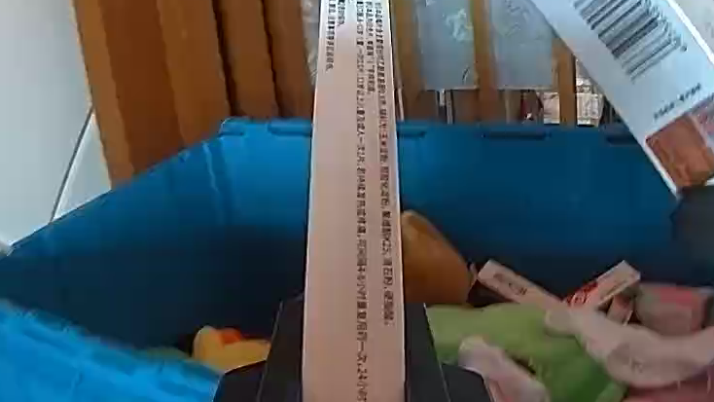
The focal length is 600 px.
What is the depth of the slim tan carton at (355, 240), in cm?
11.4
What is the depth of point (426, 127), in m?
0.563
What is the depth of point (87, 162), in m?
0.861
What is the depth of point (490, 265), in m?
0.541
